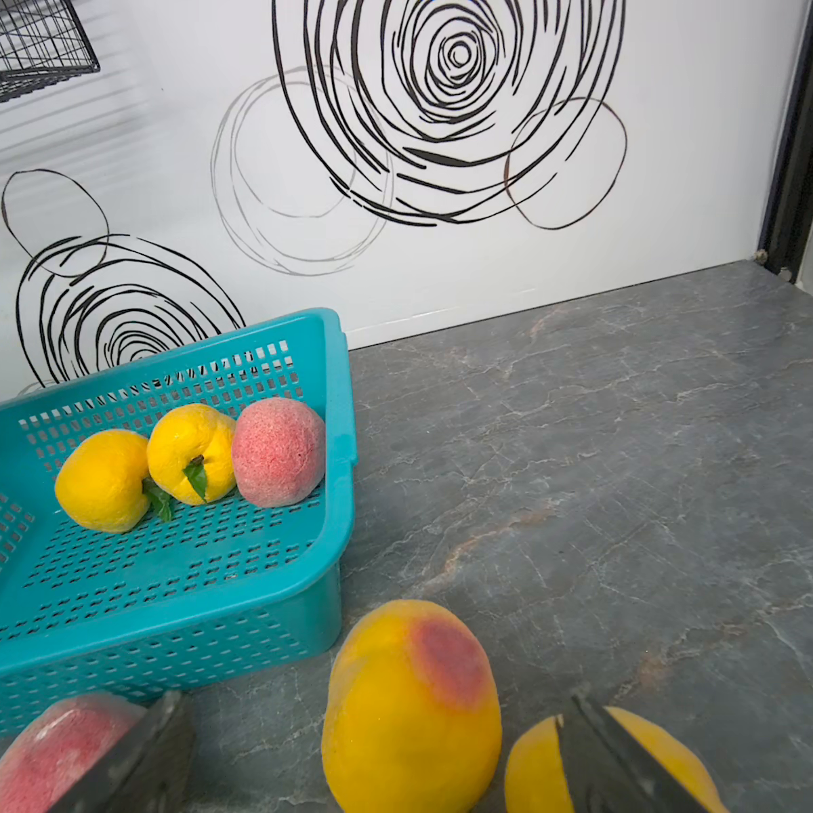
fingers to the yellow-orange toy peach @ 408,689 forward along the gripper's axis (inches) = 1.7
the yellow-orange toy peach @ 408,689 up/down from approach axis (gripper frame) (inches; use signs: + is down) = 2.9
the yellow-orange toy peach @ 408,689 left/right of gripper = right
